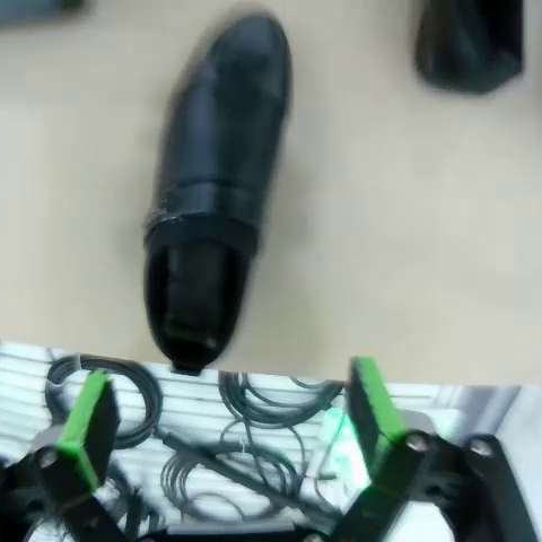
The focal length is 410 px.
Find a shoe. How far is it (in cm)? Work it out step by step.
Position in the image: (228, 113)
Edges: (157, 179), (265, 202)
Size in the image = √((265 - 157)² + (202 - 179)²) = 110 px
Real size ≈ 7.6 cm
Depth = focal length · real size / size in the image = 410 · 7.6 / 110 = 28.3 cm
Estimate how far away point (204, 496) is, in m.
0.656
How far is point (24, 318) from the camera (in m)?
0.374
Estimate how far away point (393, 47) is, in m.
0.279
